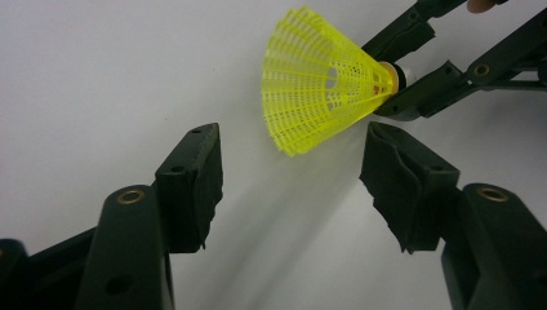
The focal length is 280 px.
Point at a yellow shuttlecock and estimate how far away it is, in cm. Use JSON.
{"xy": [327, 85], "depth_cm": 13.5}
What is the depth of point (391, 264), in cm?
15.5
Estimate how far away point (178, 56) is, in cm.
18.5
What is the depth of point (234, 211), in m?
0.15
